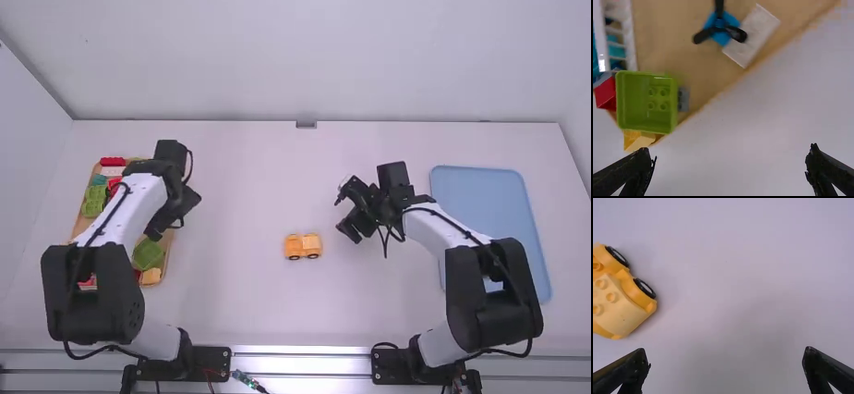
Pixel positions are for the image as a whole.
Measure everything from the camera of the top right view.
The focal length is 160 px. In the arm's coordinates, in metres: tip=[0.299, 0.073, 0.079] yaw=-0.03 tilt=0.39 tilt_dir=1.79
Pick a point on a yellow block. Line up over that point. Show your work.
Yellow block: pixel (640, 140)
Where the gripper would land: (736, 119)
Error right in the picture ≈ -0.112 m
Error up in the picture ≈ -0.020 m
Picture right, in the arm's axes = (cos(yaw), sin(yaw)) = (cos(-0.03), sin(-0.03)) = (1.000, -0.030)
Picture up, in the arm's axes = (-sin(yaw), cos(yaw)) = (0.030, 1.000)
Move = error right · picture right + error up · picture up = -0.112 · (1.000, -0.030) + (-0.020) · (0.030, 1.000) = (-0.113, -0.017) m
Goal = tip + move = (0.299, 0.073) + (-0.113, -0.017) = (0.186, 0.056) m
Distance to move = √((-0.113)² + (-0.017)²) = 0.114 m
Lined up already (within 0.02 m)? 0.114 ≥ 0.02, so no
